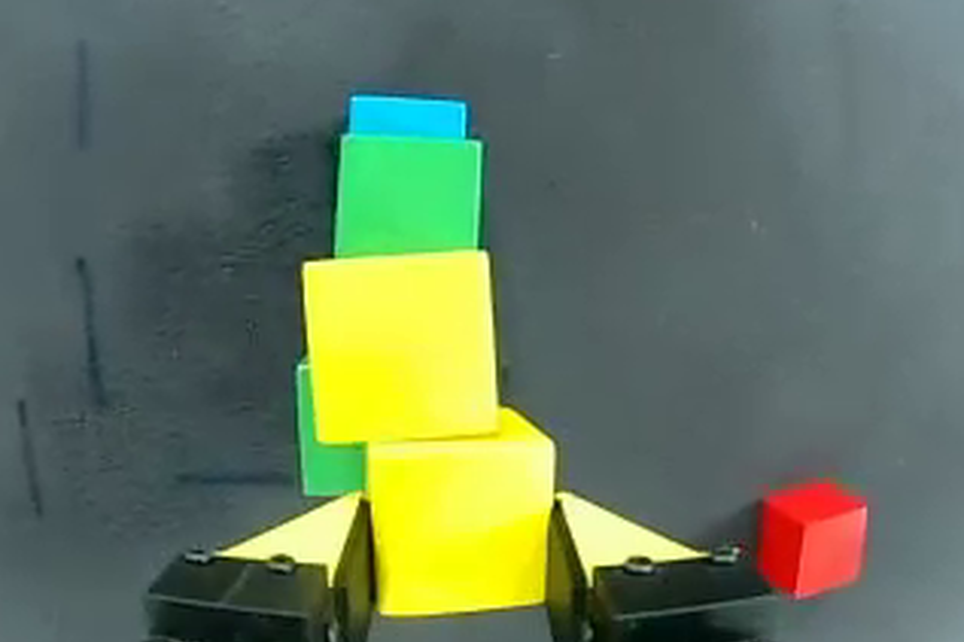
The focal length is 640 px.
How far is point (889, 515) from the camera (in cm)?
21.3
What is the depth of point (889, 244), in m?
0.211
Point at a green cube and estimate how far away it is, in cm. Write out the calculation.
Position in the image: (412, 193)
Edge pixels: (340, 195), (479, 201)
Span in pixels = √((479 - 340)² + (201 - 195)²) = 139 px
True span ≈ 2.9 cm
Distance from the camera = focal length · true span / span in pixels = 640 · 2.9 / 139 = 13.4 cm
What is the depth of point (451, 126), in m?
0.162
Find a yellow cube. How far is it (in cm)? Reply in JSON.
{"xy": [460, 506], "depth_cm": 10.1}
